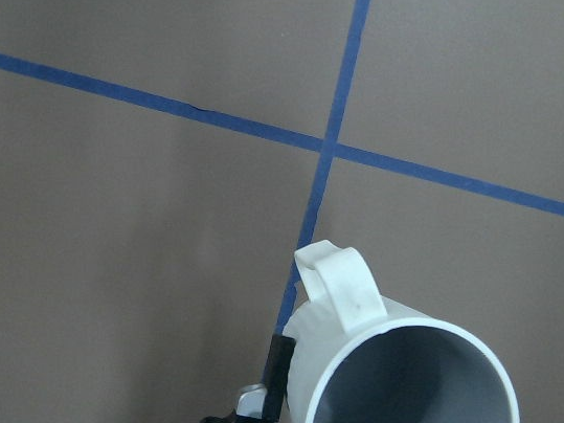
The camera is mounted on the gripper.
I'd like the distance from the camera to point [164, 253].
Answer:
about 34.5 cm
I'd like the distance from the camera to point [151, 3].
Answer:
about 33.3 cm
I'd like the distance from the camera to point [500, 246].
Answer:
about 37.7 cm
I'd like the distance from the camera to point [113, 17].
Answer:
about 33.1 cm
